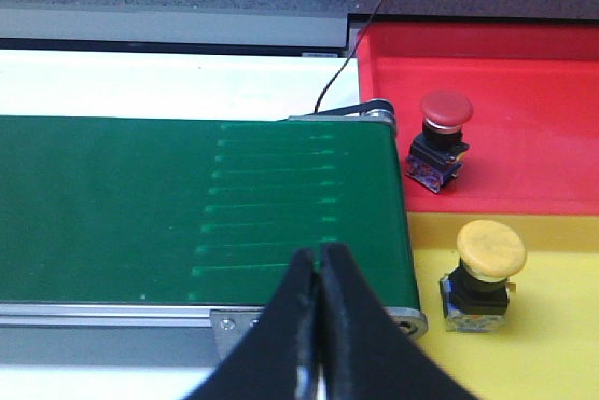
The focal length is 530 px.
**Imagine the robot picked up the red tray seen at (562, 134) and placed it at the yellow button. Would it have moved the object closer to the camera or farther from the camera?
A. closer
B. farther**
A

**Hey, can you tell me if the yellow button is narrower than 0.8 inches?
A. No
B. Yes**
A

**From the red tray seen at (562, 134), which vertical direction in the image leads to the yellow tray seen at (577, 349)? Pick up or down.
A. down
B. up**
A

